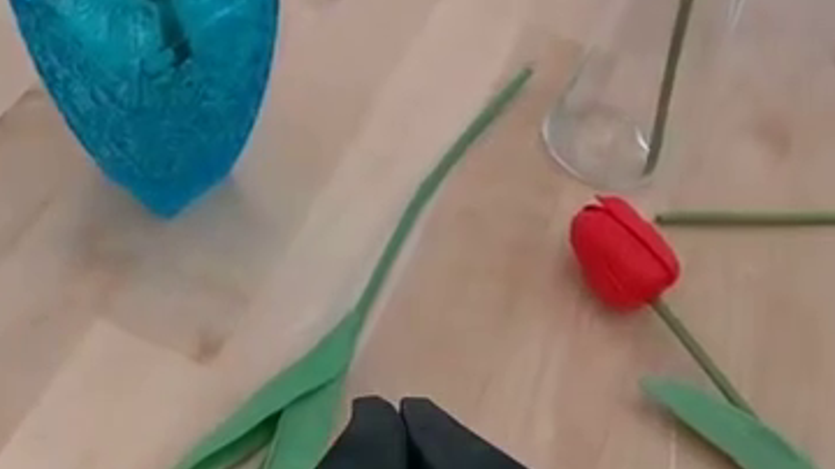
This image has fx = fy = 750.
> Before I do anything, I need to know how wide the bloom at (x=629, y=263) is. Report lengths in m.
Something like 0.031 metres.
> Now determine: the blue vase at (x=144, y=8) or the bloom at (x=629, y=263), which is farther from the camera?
I think the bloom.
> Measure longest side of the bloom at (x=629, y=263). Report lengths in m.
0.044 metres end to end.
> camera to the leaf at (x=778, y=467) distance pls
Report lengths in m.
Estimated at 0.267 metres.
